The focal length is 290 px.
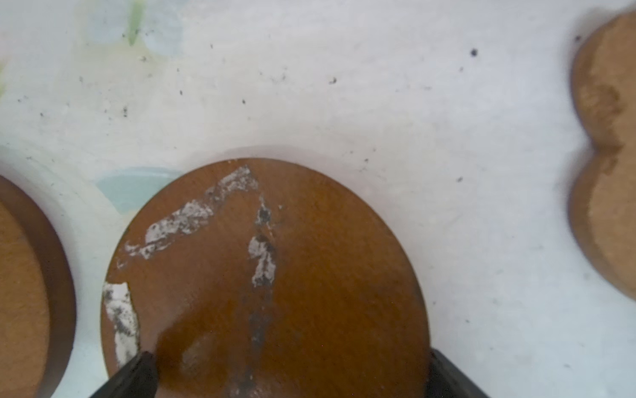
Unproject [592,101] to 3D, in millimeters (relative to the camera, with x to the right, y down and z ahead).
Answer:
(78, -26, 92)

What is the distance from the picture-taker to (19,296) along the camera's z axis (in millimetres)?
93

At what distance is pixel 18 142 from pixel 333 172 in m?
0.126

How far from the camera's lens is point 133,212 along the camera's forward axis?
10.1 cm

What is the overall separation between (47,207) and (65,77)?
4.8cm

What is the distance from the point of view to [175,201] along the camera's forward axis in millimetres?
87

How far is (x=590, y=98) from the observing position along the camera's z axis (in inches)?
3.64

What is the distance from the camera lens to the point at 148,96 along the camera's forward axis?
101 millimetres

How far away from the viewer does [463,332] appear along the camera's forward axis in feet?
0.322

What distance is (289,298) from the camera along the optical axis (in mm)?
86

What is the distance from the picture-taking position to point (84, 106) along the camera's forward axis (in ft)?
0.335

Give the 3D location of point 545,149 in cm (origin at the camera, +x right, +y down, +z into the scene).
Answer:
(7.0, -1.4, 9.7)

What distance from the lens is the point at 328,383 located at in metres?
0.085

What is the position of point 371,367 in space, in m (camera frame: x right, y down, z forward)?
(0.015, 0.046, 0.085)

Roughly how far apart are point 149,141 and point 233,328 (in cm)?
6.9

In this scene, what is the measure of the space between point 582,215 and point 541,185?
1.2 cm

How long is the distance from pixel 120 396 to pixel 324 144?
90 millimetres
